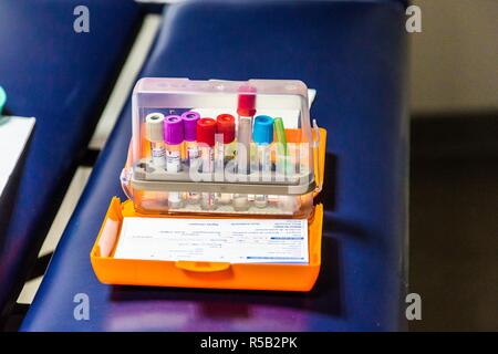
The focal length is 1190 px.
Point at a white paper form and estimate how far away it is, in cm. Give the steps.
Pixel: (214, 240)
Opposite edges: (118, 240), (307, 242)
Span in the image = √((307 − 118)² + (242 − 240)²) = 189 px
Physical span ≈ 15.9 cm
Depth = focal length × physical span / span in the image = 1190 × 15.9 / 189 = 100.1 cm
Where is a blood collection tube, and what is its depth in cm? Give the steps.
Pixel: (244, 141)
Opposite edges: (240, 210), (247, 85)
Span in the image = √((247 − 240)² + (210 − 85)²) = 125 px
Physical span ≈ 11.0 cm
Depth = focal length × physical span / span in the image = 1190 × 11.0 / 125 = 104.7 cm
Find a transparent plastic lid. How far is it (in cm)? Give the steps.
Pixel: (222, 135)
Opposite edges: (134, 133), (311, 139)
Span in the image = √((311 − 134)² + (139 − 133)²) = 177 px
Physical span ≈ 15.4 cm
Depth = focal length × physical span / span in the image = 1190 × 15.4 / 177 = 103.5 cm
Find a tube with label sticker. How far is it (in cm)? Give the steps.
Pixel: (192, 147)
Opposite edges: (189, 111), (194, 202)
Span in the image = √((194 − 189)² + (202 − 111)²) = 91 px
Physical span ≈ 8.0 cm
Depth = focal length × physical span / span in the image = 1190 × 8.0 / 91 = 104.6 cm
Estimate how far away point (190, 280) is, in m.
0.984
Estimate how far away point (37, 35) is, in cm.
129.1
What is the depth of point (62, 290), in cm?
101.1
